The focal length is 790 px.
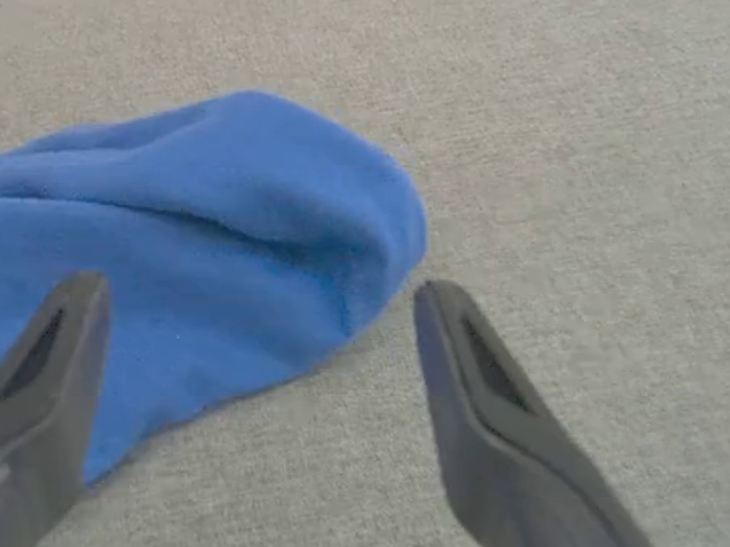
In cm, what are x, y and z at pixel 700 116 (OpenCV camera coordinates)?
(10.3, -4.9, 26.3)

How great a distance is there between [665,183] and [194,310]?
14.2 cm

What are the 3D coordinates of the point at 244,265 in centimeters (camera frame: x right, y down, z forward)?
(-2.8, -0.2, 18.3)

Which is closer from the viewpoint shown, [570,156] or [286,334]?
[286,334]

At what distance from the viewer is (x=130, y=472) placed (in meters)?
0.183

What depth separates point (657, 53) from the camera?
11.26 inches

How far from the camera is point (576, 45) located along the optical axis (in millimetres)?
289

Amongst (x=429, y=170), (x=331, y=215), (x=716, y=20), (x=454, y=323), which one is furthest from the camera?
(x=716, y=20)

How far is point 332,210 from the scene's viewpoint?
6.97 inches

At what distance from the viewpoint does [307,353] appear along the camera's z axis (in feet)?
0.633

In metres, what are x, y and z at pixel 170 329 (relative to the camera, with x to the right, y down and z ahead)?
(-0.045, 0.013, 0.183)

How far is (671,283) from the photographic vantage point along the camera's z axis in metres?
0.219

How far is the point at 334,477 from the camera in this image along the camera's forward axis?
183mm

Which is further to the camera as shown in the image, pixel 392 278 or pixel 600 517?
pixel 392 278

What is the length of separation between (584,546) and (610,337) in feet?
0.455

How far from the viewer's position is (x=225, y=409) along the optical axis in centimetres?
19.3

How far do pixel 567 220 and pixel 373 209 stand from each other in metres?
0.074

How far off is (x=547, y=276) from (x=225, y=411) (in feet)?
0.301

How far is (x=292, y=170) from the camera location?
6.93 inches

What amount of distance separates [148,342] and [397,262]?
6.0 centimetres

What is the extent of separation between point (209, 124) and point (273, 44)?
131mm

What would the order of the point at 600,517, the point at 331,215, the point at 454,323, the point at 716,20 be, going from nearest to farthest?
the point at 600,517
the point at 454,323
the point at 331,215
the point at 716,20

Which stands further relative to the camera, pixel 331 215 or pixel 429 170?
pixel 429 170
